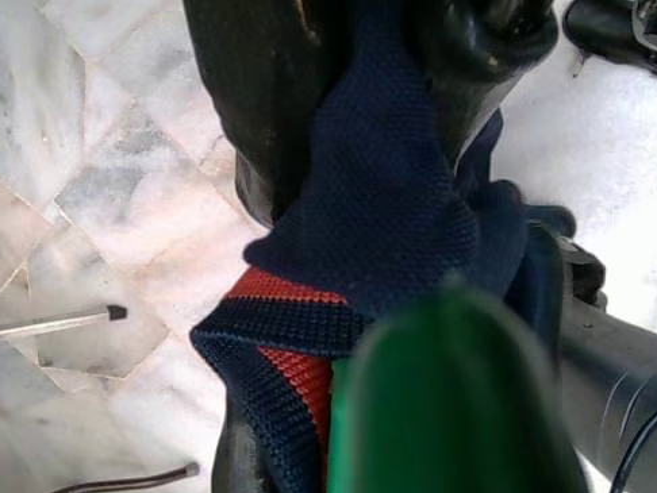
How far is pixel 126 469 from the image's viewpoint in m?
1.081

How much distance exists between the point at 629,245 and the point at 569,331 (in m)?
0.525

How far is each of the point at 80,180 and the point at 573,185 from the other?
30.96 inches

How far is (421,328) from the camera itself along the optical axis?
8.0 centimetres

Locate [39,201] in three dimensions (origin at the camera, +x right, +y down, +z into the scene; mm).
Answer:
(-516, -80, 940)

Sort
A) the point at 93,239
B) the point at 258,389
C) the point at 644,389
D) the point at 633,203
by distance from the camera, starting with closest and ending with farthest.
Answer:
the point at 258,389, the point at 644,389, the point at 633,203, the point at 93,239

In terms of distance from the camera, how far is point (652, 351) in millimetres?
294

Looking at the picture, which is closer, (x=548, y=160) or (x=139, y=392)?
(x=548, y=160)

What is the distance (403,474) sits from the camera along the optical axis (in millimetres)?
69

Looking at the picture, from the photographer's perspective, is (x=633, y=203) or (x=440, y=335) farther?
(x=633, y=203)

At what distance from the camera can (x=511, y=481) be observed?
6.6 centimetres

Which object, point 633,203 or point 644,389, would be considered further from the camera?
point 633,203

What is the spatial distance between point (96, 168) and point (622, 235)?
0.829m

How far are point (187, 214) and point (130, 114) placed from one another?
185mm

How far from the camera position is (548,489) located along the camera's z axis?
6.8 cm

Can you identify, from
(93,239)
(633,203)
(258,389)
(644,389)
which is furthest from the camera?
(93,239)

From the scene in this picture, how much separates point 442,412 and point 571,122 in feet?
2.547

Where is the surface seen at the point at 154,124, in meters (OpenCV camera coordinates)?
(-0.283, -0.197, 0.871)

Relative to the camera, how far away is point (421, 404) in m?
0.073

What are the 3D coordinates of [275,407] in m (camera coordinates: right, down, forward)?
(-0.007, 0.022, 0.071)

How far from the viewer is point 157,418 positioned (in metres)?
1.029

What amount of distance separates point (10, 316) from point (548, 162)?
3.272 feet

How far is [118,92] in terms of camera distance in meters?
0.865
